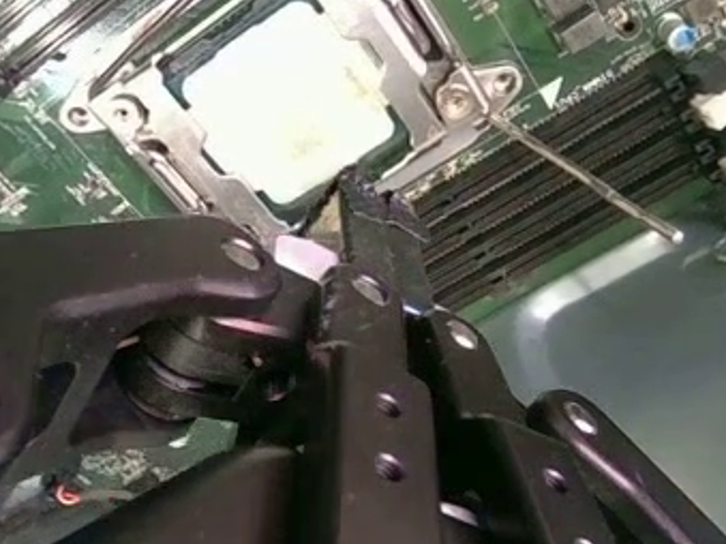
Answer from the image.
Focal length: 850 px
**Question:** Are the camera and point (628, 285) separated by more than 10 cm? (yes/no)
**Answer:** yes

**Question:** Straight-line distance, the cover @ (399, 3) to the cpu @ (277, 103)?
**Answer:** Close to 3.8 cm.

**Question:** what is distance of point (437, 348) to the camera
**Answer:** 12.1 cm, roughly.

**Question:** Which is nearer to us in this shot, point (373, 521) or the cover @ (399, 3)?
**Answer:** Point (373, 521) sits closer.

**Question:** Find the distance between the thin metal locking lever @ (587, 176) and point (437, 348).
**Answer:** 12.6 cm

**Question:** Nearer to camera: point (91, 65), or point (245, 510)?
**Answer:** Point (245, 510) is in front.

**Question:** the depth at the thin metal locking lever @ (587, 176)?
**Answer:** Around 23.1 cm.

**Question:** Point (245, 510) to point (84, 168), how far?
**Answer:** approx 16.7 cm

